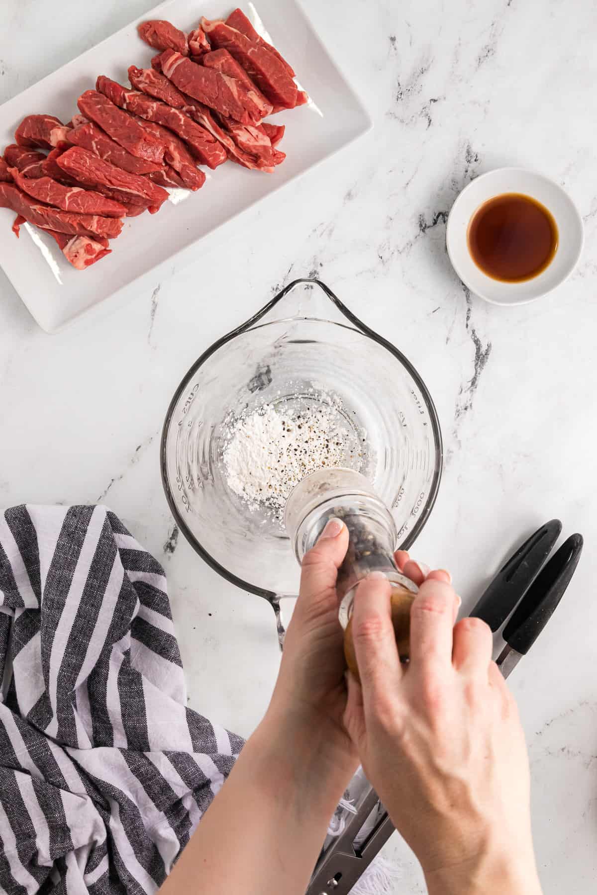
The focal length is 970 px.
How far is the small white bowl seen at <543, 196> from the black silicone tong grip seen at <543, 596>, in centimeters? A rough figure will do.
around 30 cm
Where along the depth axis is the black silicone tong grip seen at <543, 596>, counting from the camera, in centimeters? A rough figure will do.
around 71 cm
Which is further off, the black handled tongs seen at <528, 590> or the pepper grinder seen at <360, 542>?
the black handled tongs
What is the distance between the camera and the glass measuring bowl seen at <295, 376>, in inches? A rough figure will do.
around 27 in
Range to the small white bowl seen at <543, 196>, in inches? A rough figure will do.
around 29 in
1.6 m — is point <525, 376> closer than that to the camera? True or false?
true
